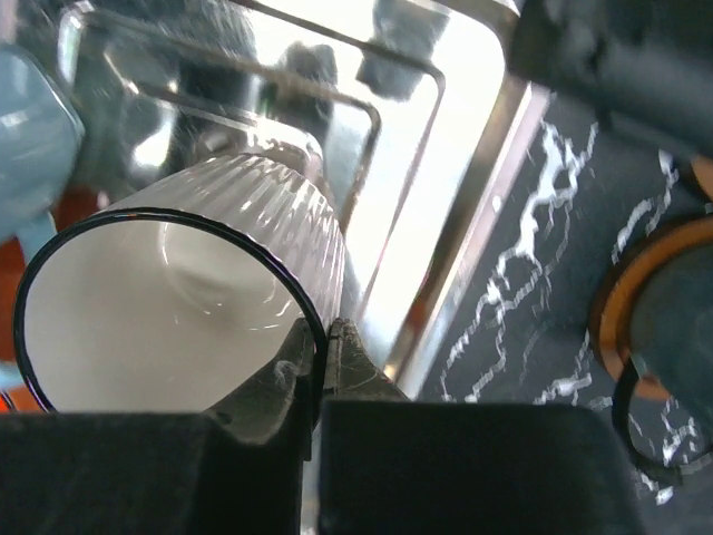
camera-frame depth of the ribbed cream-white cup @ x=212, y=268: 0.187 meters
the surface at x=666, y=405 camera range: 0.296 meters
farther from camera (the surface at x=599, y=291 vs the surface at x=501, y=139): the surface at x=599, y=291
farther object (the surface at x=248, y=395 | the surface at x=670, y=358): the surface at x=670, y=358
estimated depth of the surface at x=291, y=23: 0.194 meters
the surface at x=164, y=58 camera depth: 0.195 meters
